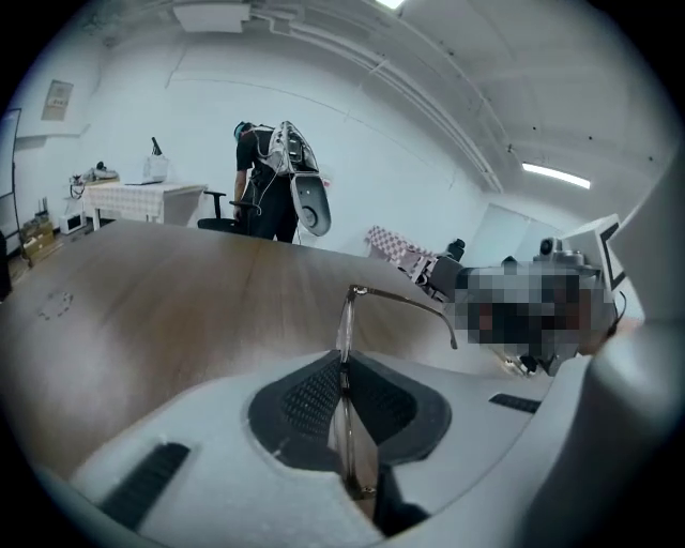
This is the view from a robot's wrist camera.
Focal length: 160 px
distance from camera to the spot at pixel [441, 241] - 332.4 centimetres
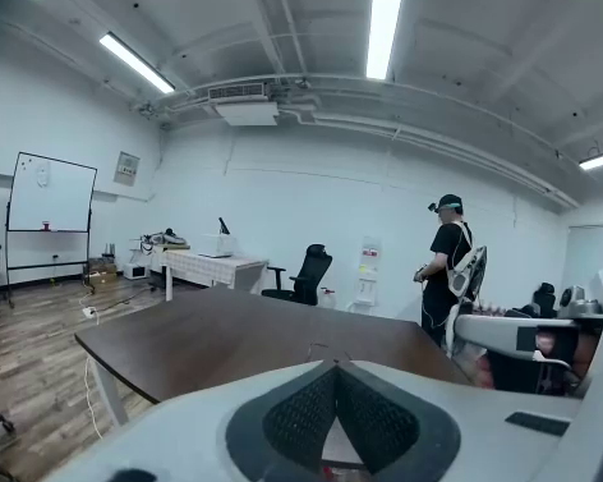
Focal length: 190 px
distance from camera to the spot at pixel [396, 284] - 249.8 centimetres
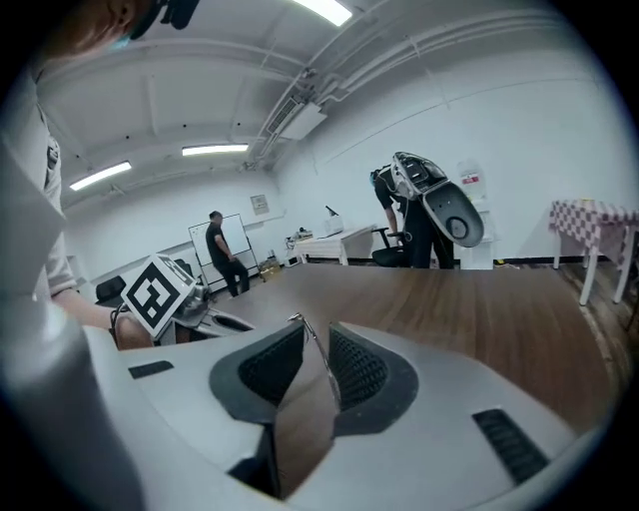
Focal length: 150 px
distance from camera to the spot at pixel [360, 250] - 279.4 centimetres
